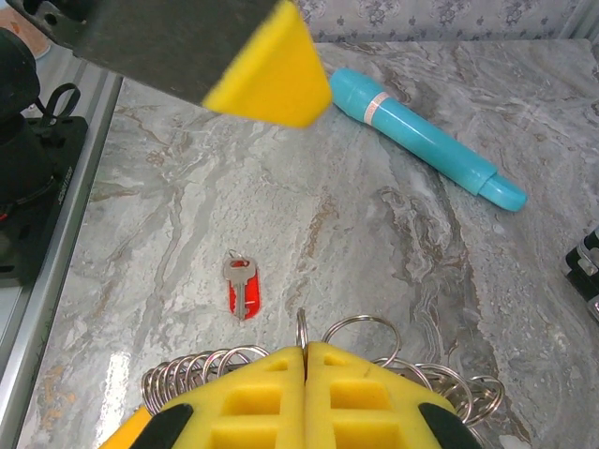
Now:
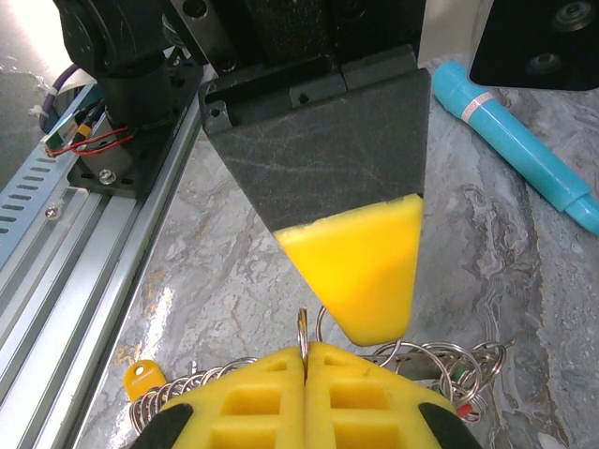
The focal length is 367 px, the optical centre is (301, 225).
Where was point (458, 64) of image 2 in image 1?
[352, 70]
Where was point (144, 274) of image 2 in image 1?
[40, 374]
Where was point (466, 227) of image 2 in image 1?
[389, 232]
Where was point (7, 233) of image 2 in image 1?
out of view
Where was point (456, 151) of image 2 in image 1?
[366, 156]
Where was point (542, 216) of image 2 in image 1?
[460, 203]
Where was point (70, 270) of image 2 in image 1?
out of view
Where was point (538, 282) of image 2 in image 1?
[469, 273]
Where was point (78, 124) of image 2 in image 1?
out of view
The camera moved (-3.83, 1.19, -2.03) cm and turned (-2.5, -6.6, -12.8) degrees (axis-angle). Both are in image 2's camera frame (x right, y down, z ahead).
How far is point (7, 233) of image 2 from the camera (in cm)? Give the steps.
Match in image 1: out of view, so can't triangulate
Depth by eye ≈ 28.4 cm
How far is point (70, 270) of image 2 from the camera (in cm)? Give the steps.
Match in image 1: out of view, so can't triangulate
Depth by eye ≈ 27.2 cm
